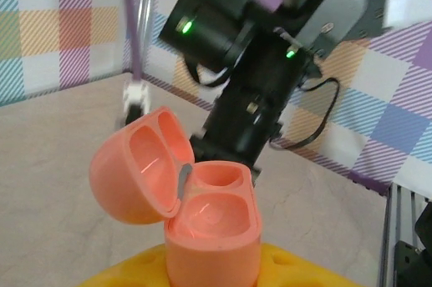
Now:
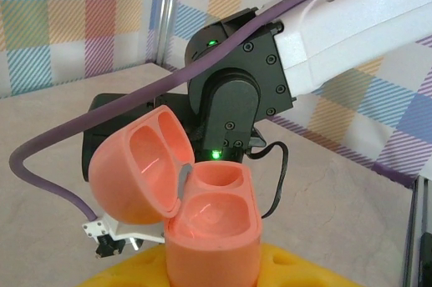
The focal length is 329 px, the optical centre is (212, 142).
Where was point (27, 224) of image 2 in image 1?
[0, 251]
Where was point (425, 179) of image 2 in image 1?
[398, 186]
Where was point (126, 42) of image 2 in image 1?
[102, 53]
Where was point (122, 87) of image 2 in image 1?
[99, 98]
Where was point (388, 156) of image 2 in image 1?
[363, 164]
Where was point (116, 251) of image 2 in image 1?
hidden
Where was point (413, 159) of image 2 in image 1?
[386, 167]
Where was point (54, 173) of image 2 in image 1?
[28, 193]
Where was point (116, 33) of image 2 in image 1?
[92, 44]
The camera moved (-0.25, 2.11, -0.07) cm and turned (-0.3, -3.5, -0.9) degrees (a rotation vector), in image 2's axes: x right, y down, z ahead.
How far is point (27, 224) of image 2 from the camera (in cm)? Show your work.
Same point in image 1: (0, 251)
Lens distortion: small
Corrected for the turn = (0, 251) rotated by (0.3, 3.5, 0.9) degrees = (26, 242)
Parallax in y = 242 − 224 = 18 px
Pixels from centre = 242 − 142 = 100 px
Depth = (focal length × move down − pixels from centre × move ahead) / parallax = (329 × 2.11 − 100 × (-0.07)) / 18 = (694.19 − (-7)) / 18 = 701.19 / 18 = 39.0 cm
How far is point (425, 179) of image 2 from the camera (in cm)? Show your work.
Same point in image 1: (398, 186)
Lens distortion: small
Corrected for the turn = (398, 186) rotated by (0.3, 3.5, 0.9) degrees = (425, 189)
Parallax in y = 189 − 179 = 10 px
Pixels from centre = 189 − 142 = 47 px
Depth = (focal length × move down − pixels from centre × move ahead) / parallax = (329 × 2.11 − 47 × (-0.07)) / 10 = (694.19 − (-3.29)) / 10 = 697.48 / 10 = 69.7 cm
